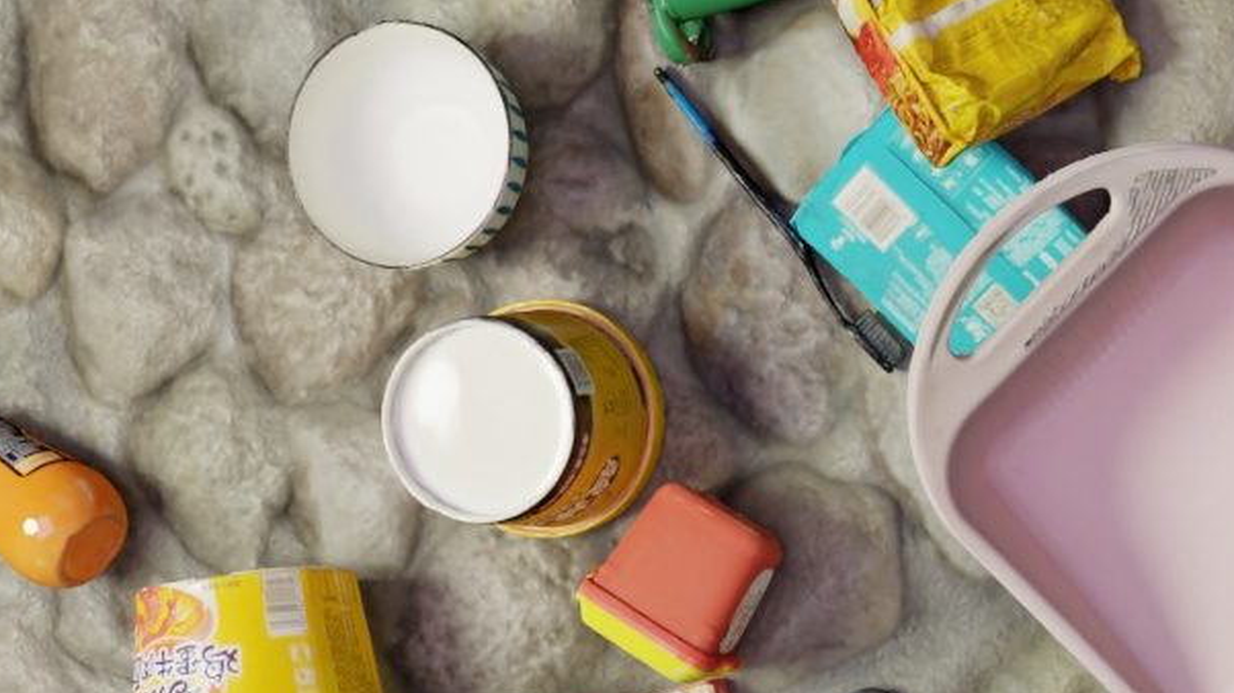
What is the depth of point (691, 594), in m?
0.85
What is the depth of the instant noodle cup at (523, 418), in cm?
89.3
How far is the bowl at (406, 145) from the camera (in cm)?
91.8
